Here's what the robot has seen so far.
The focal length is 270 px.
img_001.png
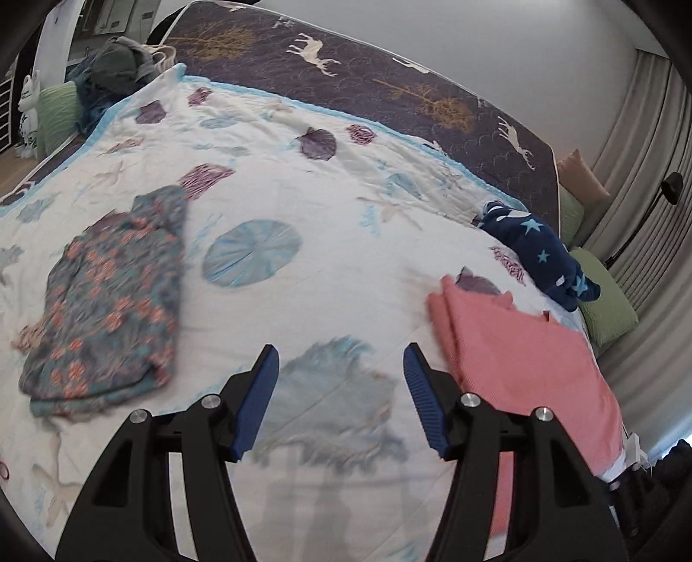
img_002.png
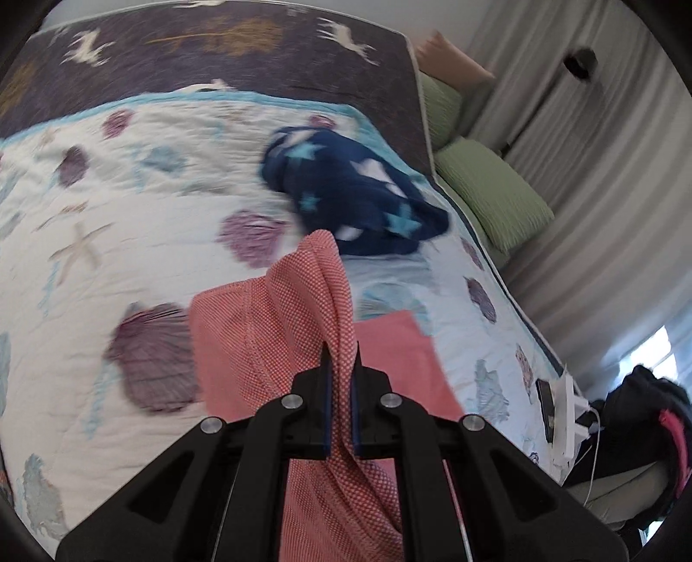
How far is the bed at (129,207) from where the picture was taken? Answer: 291 millimetres
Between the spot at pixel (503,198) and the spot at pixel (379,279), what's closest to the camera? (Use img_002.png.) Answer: The spot at pixel (379,279)
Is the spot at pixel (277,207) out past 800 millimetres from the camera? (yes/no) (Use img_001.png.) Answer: No
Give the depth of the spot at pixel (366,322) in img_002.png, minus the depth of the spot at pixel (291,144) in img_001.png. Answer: -322 millimetres
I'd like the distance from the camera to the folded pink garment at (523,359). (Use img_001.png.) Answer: 241 millimetres
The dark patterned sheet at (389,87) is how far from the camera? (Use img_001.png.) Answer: 812 millimetres
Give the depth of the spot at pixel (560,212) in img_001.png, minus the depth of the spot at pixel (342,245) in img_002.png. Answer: 621 millimetres
